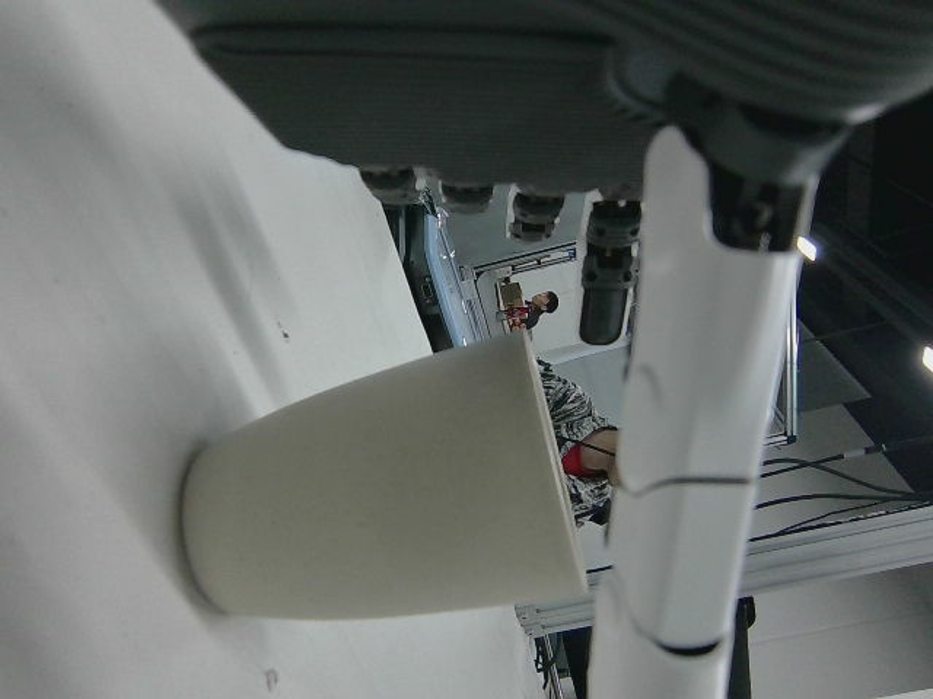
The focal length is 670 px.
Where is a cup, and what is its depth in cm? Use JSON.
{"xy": [382, 503], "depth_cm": 16.7}
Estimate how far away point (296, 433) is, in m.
0.187
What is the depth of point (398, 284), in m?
0.584
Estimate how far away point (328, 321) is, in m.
0.366
